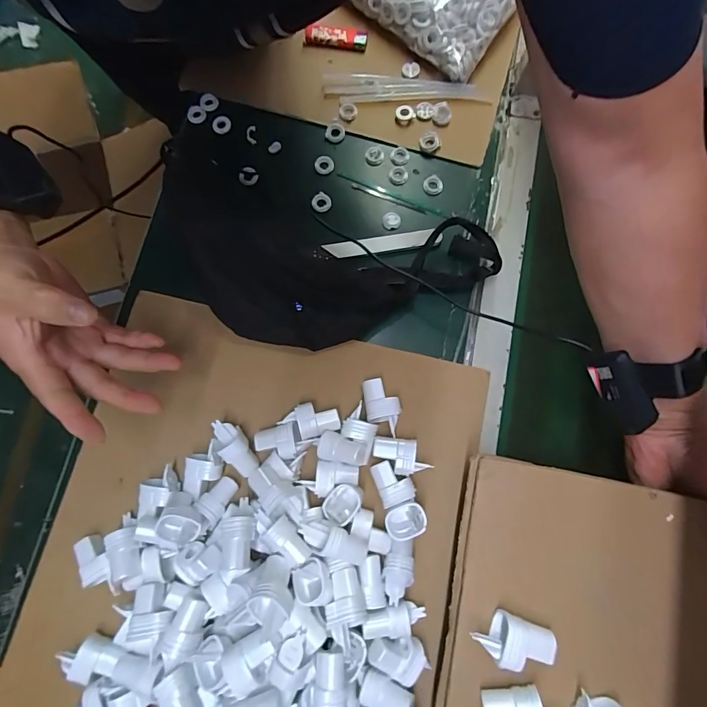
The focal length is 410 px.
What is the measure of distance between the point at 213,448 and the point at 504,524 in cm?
28.7

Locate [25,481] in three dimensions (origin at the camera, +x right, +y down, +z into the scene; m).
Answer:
(-0.909, 0.353, 1.122)

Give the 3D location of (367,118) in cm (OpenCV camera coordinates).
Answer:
(1.8, -30.0, 51.7)

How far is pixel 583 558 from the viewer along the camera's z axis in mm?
350

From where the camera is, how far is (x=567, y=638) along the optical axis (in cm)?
33.3

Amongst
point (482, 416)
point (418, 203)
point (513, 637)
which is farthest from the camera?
point (418, 203)

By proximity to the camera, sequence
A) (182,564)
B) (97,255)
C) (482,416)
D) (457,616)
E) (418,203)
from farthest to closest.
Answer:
(97,255) → (418,203) → (482,416) → (182,564) → (457,616)

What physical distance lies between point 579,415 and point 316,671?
1.169ft

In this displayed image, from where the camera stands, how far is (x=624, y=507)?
1.168 ft

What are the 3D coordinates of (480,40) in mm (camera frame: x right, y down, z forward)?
(161, -395, 512)

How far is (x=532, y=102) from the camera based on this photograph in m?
0.515

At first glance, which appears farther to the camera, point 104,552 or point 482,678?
point 104,552

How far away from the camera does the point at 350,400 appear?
43.7 centimetres

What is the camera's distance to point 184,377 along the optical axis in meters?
0.446

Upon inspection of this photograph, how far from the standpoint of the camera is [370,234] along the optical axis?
49.3cm

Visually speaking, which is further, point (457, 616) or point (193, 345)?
point (193, 345)

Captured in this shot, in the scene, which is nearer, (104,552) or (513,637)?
(513,637)

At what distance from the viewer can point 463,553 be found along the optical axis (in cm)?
35.8

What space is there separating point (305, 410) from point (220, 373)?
0.108m

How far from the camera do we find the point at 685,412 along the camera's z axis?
36.1 centimetres

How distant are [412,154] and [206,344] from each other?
0.342 m

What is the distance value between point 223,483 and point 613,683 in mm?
375

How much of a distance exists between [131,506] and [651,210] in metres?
0.532
